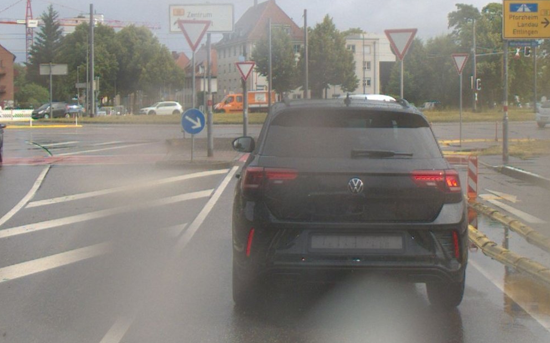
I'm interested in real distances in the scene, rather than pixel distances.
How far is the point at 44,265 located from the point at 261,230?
10.6ft

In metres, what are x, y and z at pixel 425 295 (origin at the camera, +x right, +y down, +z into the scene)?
(1.04, 0.81, 6.21)

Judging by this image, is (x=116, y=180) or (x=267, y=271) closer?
(x=267, y=271)

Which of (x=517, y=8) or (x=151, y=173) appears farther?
(x=517, y=8)

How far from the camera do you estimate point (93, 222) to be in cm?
1185

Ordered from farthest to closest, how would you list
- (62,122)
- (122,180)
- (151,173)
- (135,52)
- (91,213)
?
(62,122), (135,52), (151,173), (122,180), (91,213)

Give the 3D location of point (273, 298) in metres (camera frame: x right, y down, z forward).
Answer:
(-0.01, 0.83, 6.26)

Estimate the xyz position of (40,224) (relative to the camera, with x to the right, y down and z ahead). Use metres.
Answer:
(-3.06, 0.65, 11.94)

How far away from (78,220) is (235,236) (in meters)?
6.31

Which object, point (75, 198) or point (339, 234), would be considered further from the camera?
point (75, 198)

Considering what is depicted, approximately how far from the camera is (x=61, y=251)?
9580 mm

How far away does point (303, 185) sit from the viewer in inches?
247

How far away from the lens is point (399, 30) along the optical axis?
21.2m

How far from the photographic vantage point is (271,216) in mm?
6309

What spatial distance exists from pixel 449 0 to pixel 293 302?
20488 millimetres

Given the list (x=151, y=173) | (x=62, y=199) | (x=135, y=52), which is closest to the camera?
(x=62, y=199)

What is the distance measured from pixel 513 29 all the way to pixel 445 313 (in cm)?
2021

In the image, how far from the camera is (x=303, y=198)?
20.7 feet

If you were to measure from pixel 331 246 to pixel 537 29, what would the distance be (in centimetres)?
2062

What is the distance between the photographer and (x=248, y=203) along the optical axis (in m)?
6.29

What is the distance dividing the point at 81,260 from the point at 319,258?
357cm

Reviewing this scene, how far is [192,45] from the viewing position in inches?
831

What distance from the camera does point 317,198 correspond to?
6.23 meters
